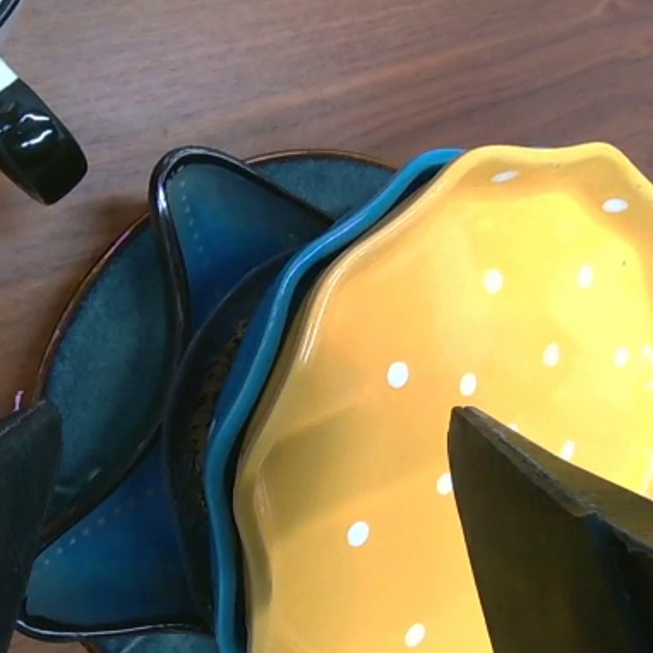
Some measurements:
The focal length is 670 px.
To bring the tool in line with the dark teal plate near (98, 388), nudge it left.
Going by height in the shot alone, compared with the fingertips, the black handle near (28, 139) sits higher.
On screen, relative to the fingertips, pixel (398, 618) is lower.
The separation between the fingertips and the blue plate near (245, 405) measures 13 mm.
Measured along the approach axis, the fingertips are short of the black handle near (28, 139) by 49 mm.
